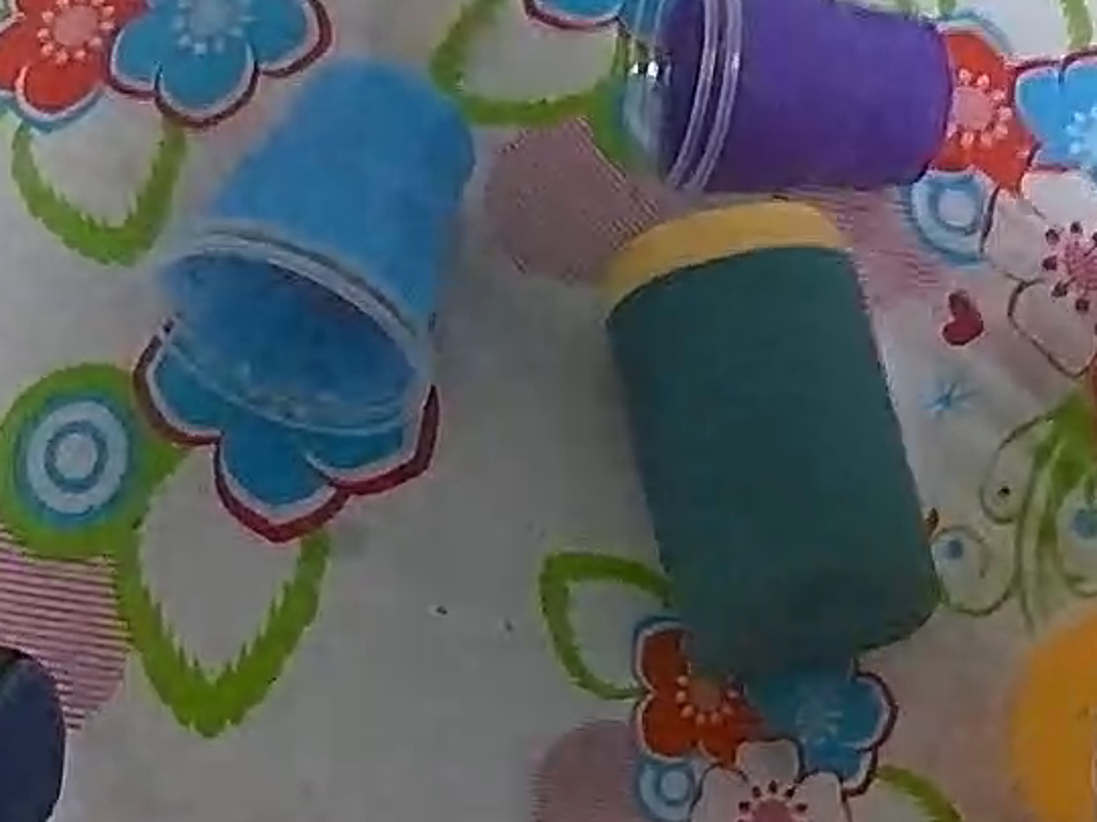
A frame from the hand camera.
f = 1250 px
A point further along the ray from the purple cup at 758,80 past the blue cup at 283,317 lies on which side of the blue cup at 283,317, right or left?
left
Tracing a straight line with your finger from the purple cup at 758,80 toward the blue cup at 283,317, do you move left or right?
left
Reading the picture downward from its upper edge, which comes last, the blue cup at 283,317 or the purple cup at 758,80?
the blue cup
